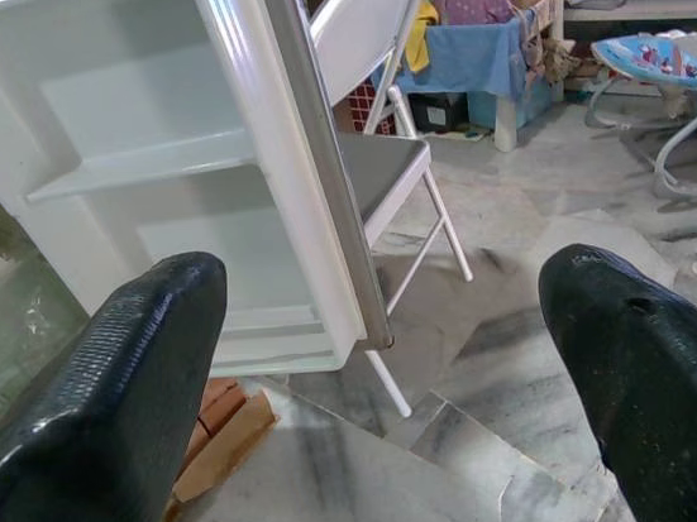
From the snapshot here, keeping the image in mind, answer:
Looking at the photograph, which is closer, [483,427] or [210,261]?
[210,261]

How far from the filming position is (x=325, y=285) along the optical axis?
0.657m

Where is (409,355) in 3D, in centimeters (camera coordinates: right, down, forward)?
(12.7, 19.8, 108.0)

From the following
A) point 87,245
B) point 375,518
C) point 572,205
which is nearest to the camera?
point 87,245

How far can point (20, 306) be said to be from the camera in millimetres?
836

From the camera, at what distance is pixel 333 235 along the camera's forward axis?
65.4 centimetres

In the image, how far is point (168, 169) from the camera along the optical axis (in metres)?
0.576

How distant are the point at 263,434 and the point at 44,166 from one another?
0.625m

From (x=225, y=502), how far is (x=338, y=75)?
2.440ft

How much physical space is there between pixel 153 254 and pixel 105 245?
6.3 cm

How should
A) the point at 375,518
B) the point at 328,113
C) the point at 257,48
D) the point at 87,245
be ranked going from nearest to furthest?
the point at 257,48, the point at 328,113, the point at 87,245, the point at 375,518

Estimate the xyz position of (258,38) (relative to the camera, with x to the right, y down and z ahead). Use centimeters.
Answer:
(-8.4, -20.9, 48.0)

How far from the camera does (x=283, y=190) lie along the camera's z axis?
1.814 feet

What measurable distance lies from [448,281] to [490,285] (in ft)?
0.324

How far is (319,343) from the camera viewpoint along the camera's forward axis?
0.704m

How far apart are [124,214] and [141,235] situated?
1.57 inches

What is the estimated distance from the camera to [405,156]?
95.5cm

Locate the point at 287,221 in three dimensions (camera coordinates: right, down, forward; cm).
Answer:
(-6.7, -4.3, 56.9)

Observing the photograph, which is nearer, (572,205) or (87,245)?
(87,245)

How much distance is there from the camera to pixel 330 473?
918mm

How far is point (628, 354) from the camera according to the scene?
0.072m

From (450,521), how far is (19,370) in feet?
2.432
